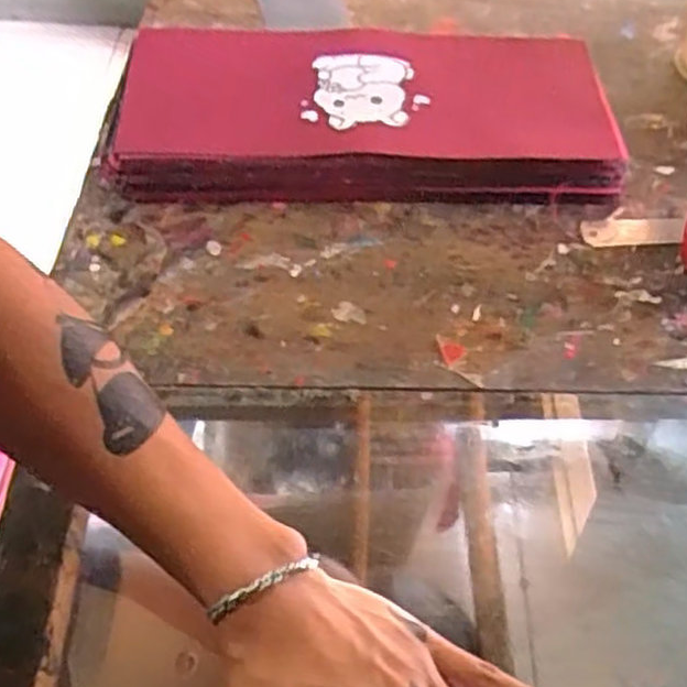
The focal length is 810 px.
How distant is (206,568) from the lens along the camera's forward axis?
35.0cm

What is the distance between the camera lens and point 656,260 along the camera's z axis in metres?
0.560

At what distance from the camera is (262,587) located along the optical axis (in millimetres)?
346

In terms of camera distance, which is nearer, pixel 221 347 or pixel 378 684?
pixel 378 684

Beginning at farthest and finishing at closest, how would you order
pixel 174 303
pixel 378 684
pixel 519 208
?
pixel 519 208
pixel 174 303
pixel 378 684

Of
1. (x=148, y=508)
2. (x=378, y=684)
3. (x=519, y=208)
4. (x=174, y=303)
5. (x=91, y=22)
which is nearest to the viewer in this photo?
(x=378, y=684)

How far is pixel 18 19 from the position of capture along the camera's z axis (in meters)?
1.927

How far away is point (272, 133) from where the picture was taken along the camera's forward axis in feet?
1.940

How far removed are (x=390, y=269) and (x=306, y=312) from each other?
67 millimetres

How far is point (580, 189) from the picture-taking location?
57.9 centimetres

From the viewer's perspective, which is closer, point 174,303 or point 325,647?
point 325,647

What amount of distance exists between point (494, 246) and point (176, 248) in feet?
0.712

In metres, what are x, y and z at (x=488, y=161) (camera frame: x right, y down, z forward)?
(0.102, -0.126, 0.574)

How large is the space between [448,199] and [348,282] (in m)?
0.110

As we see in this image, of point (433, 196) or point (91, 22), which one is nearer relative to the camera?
point (433, 196)

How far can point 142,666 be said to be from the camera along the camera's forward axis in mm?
464

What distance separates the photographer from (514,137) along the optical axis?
57.6 centimetres

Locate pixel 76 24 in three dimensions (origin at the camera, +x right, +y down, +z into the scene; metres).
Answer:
(-0.571, -0.683, 1.908)

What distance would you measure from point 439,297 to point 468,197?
99 mm

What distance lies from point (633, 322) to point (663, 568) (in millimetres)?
178

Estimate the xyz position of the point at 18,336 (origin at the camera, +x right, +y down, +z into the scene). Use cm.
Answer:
(-13.5, -0.2, 35.5)

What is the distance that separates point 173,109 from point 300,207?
0.113 m

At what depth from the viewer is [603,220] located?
582 millimetres
